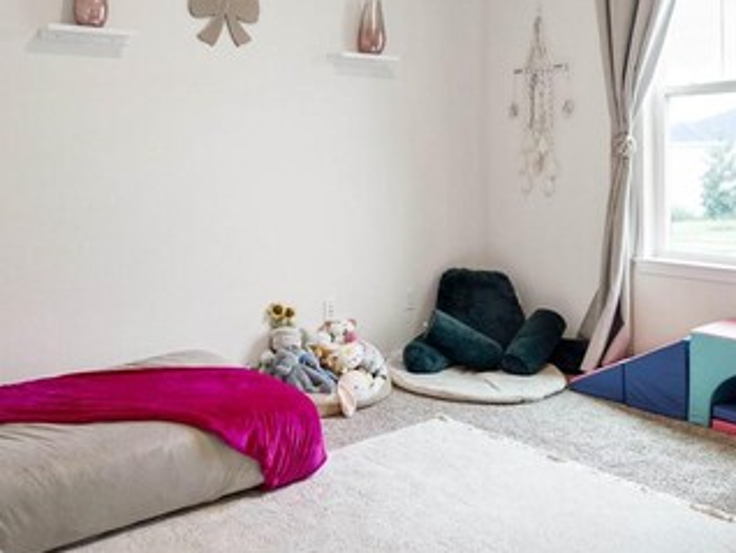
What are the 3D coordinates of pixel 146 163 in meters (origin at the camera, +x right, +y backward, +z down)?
(-0.99, -3.27, -0.51)

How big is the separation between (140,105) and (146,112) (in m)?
0.04

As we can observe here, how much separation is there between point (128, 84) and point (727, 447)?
2861 mm

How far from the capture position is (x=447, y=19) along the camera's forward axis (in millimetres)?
4409

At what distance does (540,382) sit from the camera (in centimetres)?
400

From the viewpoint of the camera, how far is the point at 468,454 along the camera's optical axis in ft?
10.3

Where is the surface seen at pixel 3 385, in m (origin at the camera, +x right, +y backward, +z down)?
(-1.46, -2.95, 0.43)

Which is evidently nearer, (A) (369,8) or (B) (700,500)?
(B) (700,500)

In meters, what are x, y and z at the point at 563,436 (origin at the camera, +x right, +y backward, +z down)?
(0.78, -3.41, 0.63)

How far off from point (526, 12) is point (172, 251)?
2467mm

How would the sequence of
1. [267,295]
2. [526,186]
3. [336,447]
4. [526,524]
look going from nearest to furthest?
1. [526,524]
2. [336,447]
3. [267,295]
4. [526,186]

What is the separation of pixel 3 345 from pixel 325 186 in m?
1.76

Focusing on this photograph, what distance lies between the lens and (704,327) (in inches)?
145

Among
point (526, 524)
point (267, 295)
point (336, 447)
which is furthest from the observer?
point (267, 295)

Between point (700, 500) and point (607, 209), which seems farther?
point (607, 209)

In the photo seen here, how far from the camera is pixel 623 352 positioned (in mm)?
4150

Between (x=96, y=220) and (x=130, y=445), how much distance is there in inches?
46.2

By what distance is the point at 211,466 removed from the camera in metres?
2.54

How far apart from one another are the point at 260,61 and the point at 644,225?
2.10 meters

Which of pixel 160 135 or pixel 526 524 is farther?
pixel 160 135

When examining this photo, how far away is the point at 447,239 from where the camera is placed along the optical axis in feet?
15.0

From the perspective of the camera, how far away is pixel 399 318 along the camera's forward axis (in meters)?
4.39

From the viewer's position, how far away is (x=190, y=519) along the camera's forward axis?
249 cm
